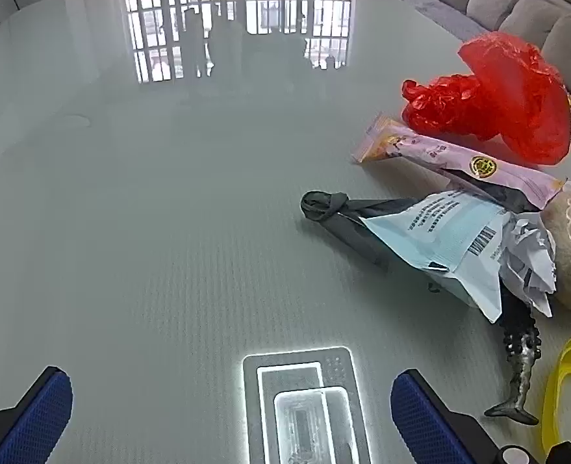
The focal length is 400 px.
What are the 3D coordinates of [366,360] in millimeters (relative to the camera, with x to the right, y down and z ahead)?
(36, 56, 167)

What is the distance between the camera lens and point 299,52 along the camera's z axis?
15.97 inches

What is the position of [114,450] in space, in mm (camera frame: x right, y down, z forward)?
(-66, 87, 130)

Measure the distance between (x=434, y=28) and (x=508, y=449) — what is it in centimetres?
62.0

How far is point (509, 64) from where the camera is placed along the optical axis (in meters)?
0.229

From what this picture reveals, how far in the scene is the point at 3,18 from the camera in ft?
5.161

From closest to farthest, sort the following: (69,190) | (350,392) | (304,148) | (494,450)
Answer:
(494,450) → (350,392) → (69,190) → (304,148)

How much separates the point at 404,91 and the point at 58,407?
0.972 feet

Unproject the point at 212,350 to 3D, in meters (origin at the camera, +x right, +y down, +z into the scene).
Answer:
(-0.031, 0.051, 0.166)

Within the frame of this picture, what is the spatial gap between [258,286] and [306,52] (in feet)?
1.020

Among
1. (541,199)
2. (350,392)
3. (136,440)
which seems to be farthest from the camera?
(541,199)

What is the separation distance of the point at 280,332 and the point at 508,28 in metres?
2.128

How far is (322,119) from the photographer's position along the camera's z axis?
0.304m

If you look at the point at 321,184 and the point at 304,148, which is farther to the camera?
the point at 304,148

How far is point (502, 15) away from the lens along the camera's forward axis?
1641 mm

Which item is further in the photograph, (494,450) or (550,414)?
(550,414)

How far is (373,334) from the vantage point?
0.176m

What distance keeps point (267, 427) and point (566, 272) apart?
0.165 m

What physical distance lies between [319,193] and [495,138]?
198mm

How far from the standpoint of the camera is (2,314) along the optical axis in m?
0.167

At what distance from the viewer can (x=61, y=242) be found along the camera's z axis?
0.667ft

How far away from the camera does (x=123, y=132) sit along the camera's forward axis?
28.4 centimetres
